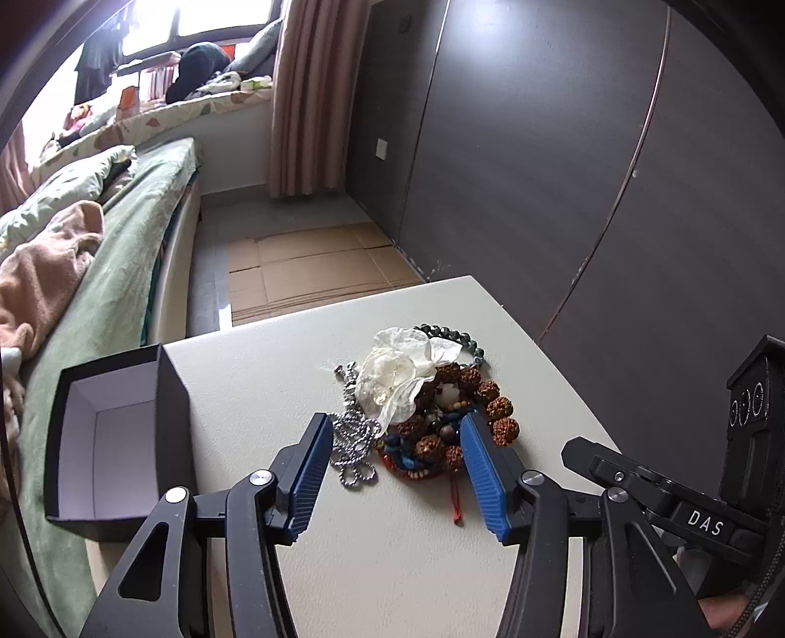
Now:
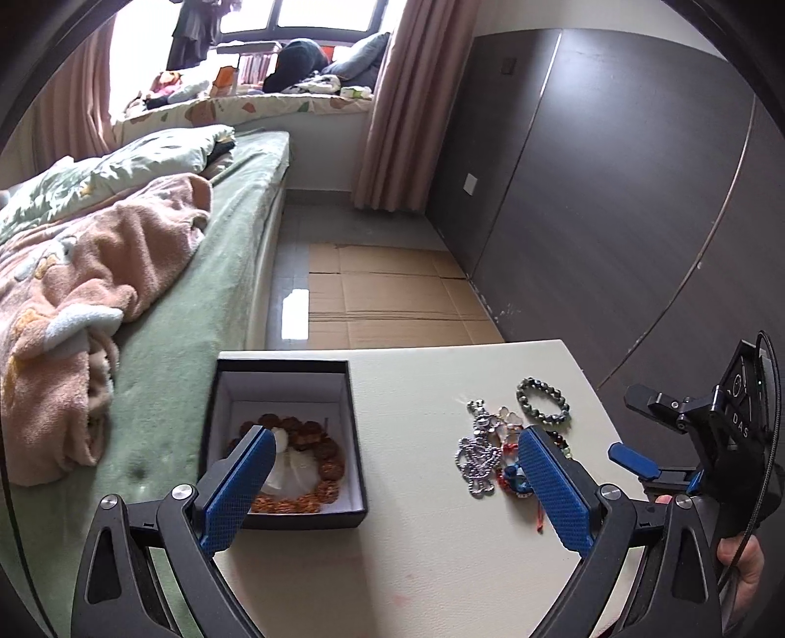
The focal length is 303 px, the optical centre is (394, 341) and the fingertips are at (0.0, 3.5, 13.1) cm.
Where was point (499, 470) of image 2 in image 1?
[382, 447]
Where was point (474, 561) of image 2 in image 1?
[358, 573]
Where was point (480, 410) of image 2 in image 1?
[349, 374]
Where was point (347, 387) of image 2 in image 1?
[171, 372]
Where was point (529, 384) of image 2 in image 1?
[422, 332]
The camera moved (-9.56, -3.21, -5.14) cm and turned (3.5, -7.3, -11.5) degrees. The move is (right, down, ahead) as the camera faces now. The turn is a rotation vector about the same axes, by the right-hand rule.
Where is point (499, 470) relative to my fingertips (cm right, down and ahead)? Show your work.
In image 1: (382, 447)
Lens distortion: too large to triangulate
Estimated depth ≈ 24.8 cm
Right of the camera ≈ 9.6 cm
Down from the camera ≈ 11.8 cm
From the fingertips = (right, down, depth) − fingertips = (9.6, 11.8, 24.8) − (0.0, 3.5, 13.1) = (9.6, 8.3, 11.7) cm
Would closing now pinch that exact spot? no
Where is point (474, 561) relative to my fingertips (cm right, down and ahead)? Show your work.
In image 1: (358, 573)
Lens distortion: too large to triangulate
Estimated depth ≈ 18.6 cm
Right of the camera ≈ 6.3 cm
Down from the camera ≈ 17.3 cm
From the fingertips = (right, down, depth) − fingertips = (6.3, 17.3, 18.6) − (0.0, 3.5, 13.1) = (6.3, 13.8, 5.5) cm
Would closing now pinch that exact spot? no
